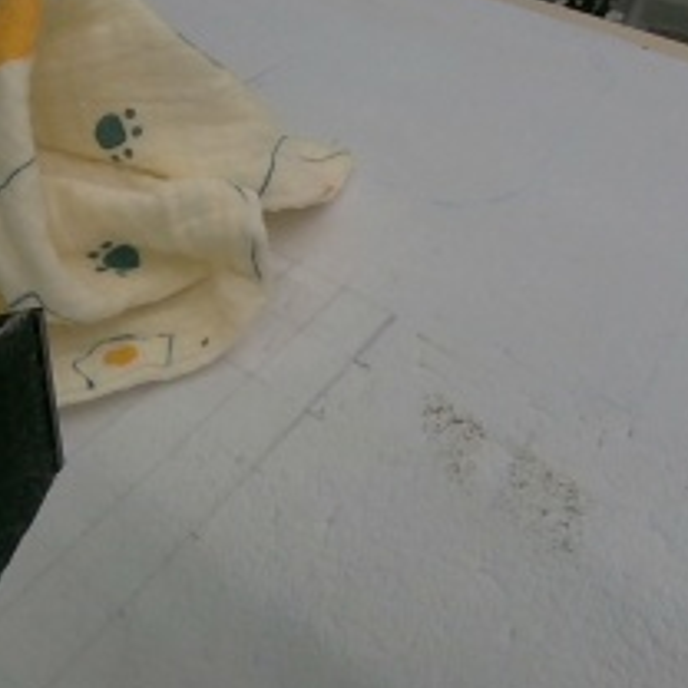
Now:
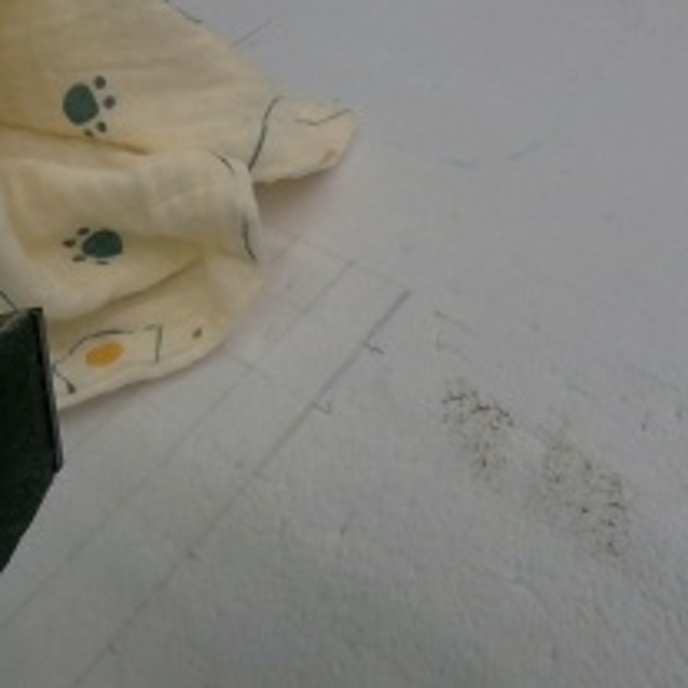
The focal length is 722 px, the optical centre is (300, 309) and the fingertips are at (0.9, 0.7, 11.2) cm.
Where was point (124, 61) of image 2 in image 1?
[152, 96]
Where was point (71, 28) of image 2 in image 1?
[107, 64]
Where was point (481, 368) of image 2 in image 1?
[457, 386]
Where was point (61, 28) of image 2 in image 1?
[99, 64]
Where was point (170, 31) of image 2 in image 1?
[195, 72]
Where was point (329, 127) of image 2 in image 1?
[328, 165]
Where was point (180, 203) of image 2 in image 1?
[197, 224]
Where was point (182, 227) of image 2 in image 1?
[198, 246]
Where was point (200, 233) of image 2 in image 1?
[213, 252]
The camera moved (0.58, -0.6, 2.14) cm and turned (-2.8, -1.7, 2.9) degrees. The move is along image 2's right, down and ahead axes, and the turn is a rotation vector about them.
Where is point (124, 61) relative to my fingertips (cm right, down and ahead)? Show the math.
In image 1: (152, 96)
Lens distortion: small
Without the rotation = (152, 96) rotated by (2.8, 1.7, -2.9) degrees = (161, 66)
Parallax in x = 161 - 124 = 37 px
Pixels from centre = 161 - 300 = -139 px
Depth = (focal length * move right - pixels from centre * move ahead) / parallax = (722 * 0.58 - (-139) * 2.14) / 37 = (418.76 - (-297.46)) / 37 = 716.22 / 37 = 19.4 cm
Right of the camera = (x - centre x) * depth / focal length = (124 - 300) * 19.4 / 722 = -4.7 cm
Down from the camera = (y - centre y) * depth / focal length = (61 - 309) * 19.4 / 722 = -6.7 cm
From the fingertips = (right, down, depth) - fingertips = (-4.7, -6.7, 19.4) - (0.9, 0.7, 11.2) = (-5.6, -7.4, 8.2) cm
Would closing now pinch that exact spot? no
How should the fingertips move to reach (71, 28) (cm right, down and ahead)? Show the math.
In image 1: (107, 64)
Lens distortion: small
Without the rotation = (107, 64) rotated by (2.8, 1.7, -2.9) degrees = (113, 36)
Parallax in x = 113 - 71 = 42 px
Pixels from centre = 113 - 300 = -187 px
Depth = (focal length * move right - pixels from centre * move ahead) / parallax = (722 * 0.58 - (-187) * 2.14) / 42 = (418.76 - (-400.18)) / 42 = 818.94 / 42 = 19.5 cm
Right of the camera = (x - centre x) * depth / focal length = (71 - 300) * 19.5 / 722 = -6.2 cm
Down from the camera = (y - centre y) * depth / focal length = (28 - 309) * 19.5 / 722 = -7.6 cm
From the fingertips = (right, down, depth) - fingertips = (-6.2, -7.6, 19.5) - (0.9, 0.7, 11.2) = (-7.1, -8.3, 8.3) cm
Would closing now pinch that exact spot? no
